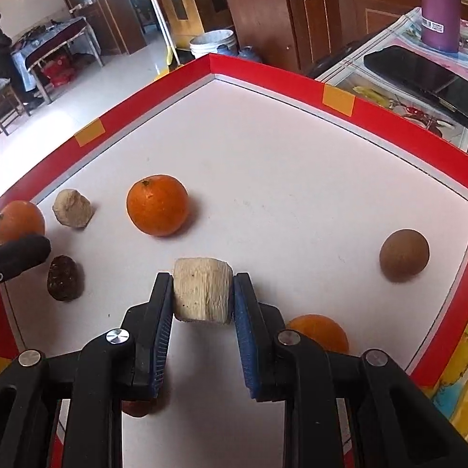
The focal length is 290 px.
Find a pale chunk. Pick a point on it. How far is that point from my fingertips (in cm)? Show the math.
Where the fingertips would meet: at (202, 286), depth ≈ 12.9 cm
Pale chunk: at (202, 295), depth ≈ 10.8 cm
Ahead = object depth - fingertip depth = 10.8 - 12.9 = -2.1 cm
Right of the fingertips ≈ 0.0 cm
Down from the fingertips ≈ -0.2 cm
Distance = sqrt(ahead^2 + right^2 + down^2) = sqrt((-2.1)^2 + 0.0^2 + (-0.2)^2) = 2.1 cm
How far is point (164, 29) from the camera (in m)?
1.97
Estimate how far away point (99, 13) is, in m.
2.98
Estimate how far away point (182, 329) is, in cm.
12.9
